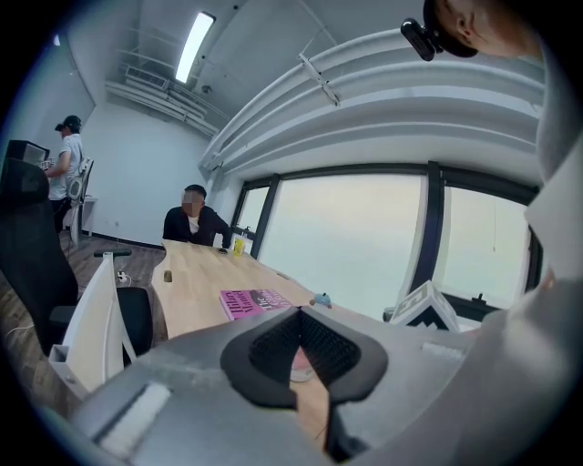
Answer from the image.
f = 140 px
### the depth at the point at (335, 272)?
1.074 m

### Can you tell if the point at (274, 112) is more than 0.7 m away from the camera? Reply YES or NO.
YES

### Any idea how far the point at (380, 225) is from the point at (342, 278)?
0.500 m

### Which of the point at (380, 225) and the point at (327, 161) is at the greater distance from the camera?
the point at (327, 161)

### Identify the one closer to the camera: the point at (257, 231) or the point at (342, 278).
the point at (342, 278)

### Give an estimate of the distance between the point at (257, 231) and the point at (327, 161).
1.134 m

